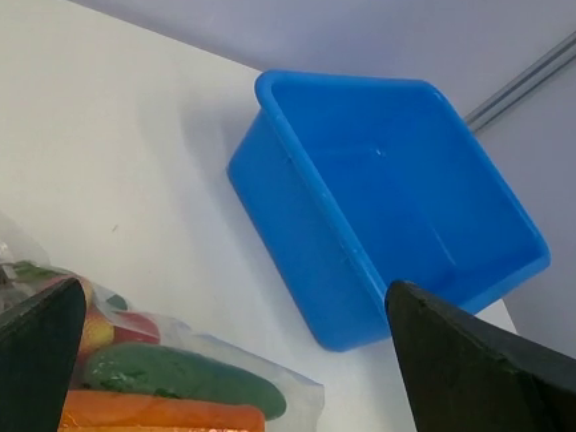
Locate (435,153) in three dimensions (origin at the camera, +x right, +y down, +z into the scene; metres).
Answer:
(0.215, -0.091, 0.784)

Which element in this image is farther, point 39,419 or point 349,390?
point 349,390

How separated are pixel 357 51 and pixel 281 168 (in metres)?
0.354

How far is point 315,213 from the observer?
19.27 inches

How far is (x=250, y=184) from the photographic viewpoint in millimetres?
566

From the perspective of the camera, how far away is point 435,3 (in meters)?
0.748

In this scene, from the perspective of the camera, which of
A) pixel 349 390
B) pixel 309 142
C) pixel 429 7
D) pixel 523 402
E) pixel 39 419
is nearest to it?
pixel 523 402

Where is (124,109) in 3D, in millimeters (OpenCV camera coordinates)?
(-178, -115, 552)

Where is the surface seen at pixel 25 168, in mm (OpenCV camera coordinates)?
(-232, -43, 441)

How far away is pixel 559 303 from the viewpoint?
0.846 m

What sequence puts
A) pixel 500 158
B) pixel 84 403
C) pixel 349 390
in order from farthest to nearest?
pixel 500 158
pixel 349 390
pixel 84 403

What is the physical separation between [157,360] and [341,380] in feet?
0.902

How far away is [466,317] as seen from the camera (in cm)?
11.8

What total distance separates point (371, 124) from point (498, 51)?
11.24 inches

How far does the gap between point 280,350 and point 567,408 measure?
45.2cm

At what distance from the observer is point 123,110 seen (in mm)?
549

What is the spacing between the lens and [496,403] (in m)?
0.091

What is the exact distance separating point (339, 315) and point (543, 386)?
429 mm

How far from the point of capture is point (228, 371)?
348 millimetres

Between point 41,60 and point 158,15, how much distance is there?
18.4 centimetres

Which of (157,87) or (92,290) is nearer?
(92,290)

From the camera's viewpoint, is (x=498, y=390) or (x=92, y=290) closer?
(x=498, y=390)

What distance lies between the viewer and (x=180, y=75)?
2.106 feet
